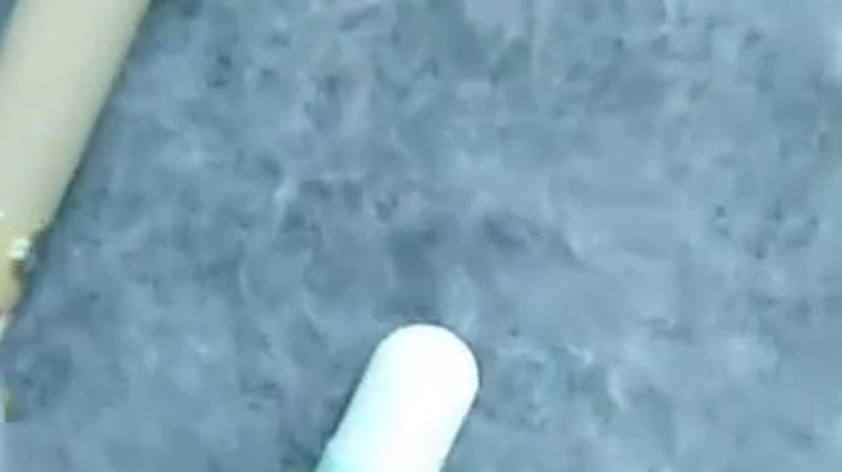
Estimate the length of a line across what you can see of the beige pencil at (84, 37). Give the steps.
Real size ≈ 1.1 cm
Edge pixels: (14, 7), (124, 54)
Size in pixels = √((124 - 14)² + (54 - 7)²) = 120 px
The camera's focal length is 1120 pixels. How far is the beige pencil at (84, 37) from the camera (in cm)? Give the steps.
Depth = focal length · real size / size in pixels = 1120 · 1.1 / 120 = 10.3 cm
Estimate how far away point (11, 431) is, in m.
0.124
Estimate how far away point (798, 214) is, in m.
0.113
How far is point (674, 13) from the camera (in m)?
0.109
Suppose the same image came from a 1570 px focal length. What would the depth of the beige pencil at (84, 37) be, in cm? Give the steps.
Depth = focal length · real size / size in pixels = 1570 · 1.1 / 120 = 14.4 cm
